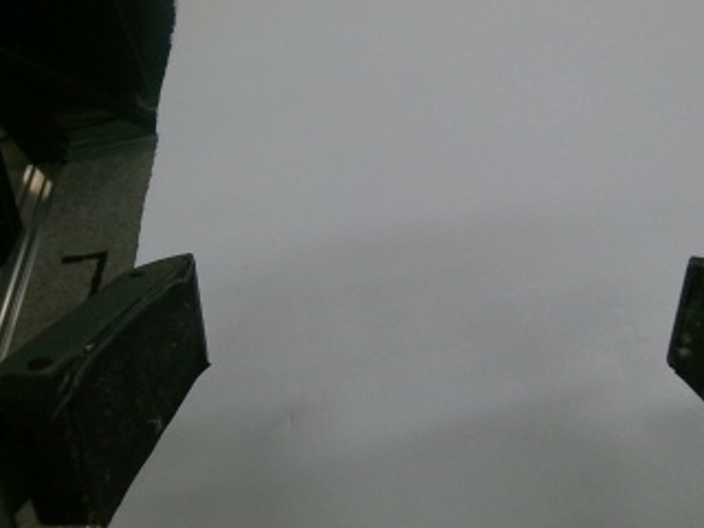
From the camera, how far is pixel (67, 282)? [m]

0.607 m

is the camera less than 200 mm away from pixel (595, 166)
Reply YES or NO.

YES

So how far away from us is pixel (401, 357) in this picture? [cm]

11.4 cm

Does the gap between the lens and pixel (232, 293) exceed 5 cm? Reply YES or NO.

YES

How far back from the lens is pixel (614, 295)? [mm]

121 mm

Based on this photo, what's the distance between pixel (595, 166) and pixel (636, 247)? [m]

0.034 m

